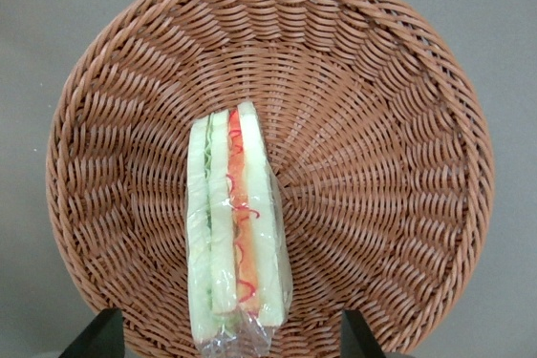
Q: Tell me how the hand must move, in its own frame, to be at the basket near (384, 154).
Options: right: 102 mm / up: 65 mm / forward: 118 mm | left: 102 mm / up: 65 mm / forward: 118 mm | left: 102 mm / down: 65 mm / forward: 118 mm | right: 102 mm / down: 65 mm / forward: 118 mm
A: right: 102 mm / up: 65 mm / forward: 118 mm
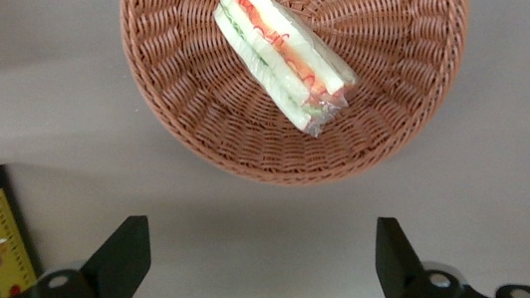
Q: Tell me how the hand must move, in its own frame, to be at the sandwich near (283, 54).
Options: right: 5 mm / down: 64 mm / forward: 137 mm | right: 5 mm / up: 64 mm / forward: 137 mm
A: right: 5 mm / up: 64 mm / forward: 137 mm
